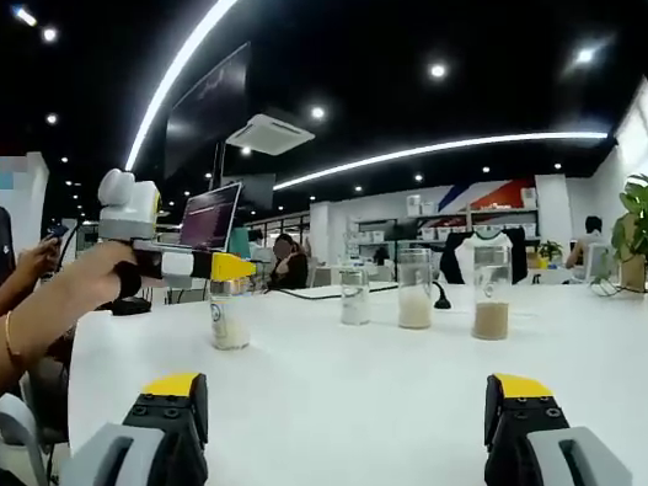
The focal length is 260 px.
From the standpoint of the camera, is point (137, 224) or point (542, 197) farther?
point (542, 197)

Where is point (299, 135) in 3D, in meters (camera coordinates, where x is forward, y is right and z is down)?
(3.257, -0.344, -1.427)

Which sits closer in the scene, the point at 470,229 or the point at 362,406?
the point at 362,406

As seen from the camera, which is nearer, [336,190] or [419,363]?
[419,363]

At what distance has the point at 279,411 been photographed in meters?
0.154

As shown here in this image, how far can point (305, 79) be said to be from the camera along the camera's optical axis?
8.373 ft

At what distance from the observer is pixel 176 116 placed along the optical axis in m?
0.932

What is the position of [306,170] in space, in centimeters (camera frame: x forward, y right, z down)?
(515.7, -36.3, -147.8)

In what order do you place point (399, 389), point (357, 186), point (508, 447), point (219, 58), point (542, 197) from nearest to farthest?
1. point (508, 447)
2. point (399, 389)
3. point (219, 58)
4. point (542, 197)
5. point (357, 186)

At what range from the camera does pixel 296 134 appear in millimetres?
3232

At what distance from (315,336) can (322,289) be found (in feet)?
1.942

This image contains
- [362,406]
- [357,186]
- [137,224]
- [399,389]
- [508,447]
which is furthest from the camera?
[357,186]

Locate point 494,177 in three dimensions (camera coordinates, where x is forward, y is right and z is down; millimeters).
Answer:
(4343, 3419, -1403)

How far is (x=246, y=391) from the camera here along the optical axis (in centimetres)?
18.1

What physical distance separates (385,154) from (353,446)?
14.356 ft

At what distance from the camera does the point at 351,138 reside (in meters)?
3.971

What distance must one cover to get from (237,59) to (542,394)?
39.74 inches

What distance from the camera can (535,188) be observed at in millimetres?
3604

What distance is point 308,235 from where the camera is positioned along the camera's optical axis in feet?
19.158

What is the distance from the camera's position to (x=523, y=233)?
89.2 centimetres

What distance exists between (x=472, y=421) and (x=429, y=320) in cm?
25.8

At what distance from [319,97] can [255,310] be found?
3.083 meters

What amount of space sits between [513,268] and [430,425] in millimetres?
1054
